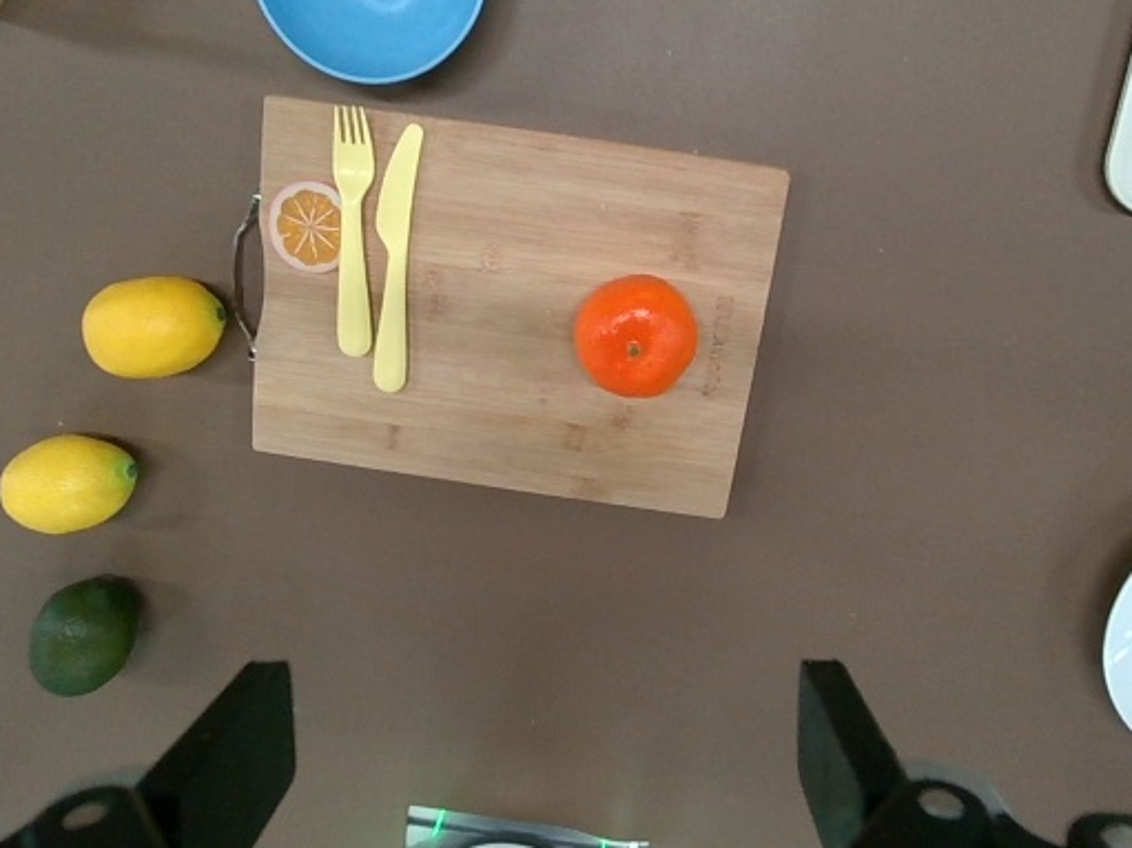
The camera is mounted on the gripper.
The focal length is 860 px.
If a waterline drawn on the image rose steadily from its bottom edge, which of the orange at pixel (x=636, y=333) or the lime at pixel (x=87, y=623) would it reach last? the orange
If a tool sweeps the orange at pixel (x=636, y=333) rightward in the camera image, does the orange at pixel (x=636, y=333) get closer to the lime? no
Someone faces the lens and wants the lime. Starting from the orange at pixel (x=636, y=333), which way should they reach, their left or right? right
